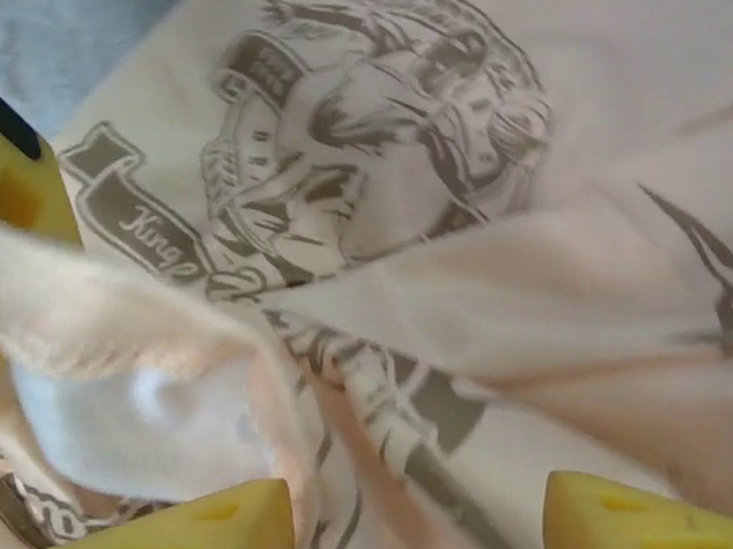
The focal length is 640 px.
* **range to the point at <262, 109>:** 21.0 centimeters
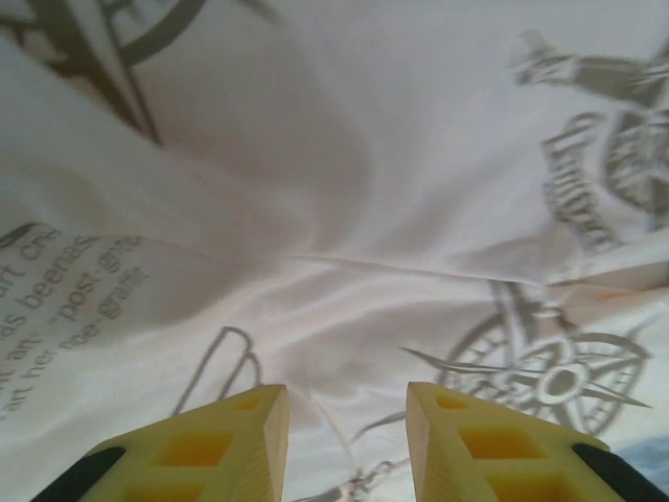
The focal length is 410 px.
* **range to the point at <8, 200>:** 9.9 centimeters
